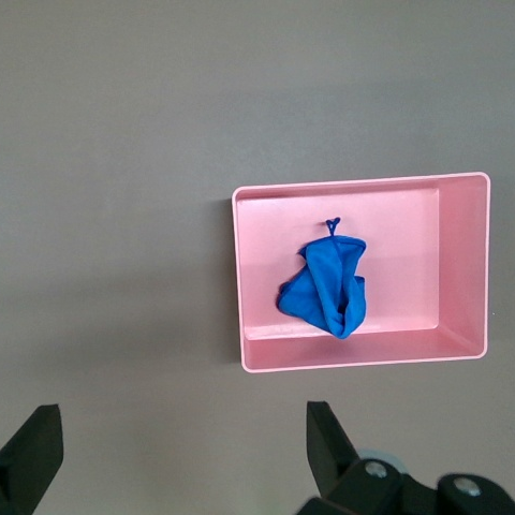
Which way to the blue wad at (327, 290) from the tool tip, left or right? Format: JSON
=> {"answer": "right"}
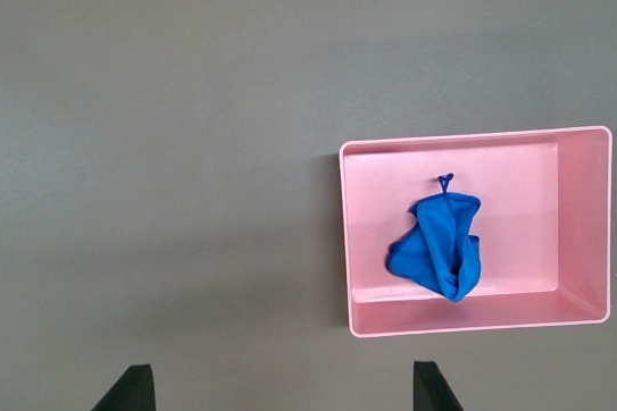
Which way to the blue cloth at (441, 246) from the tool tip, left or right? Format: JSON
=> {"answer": "right"}
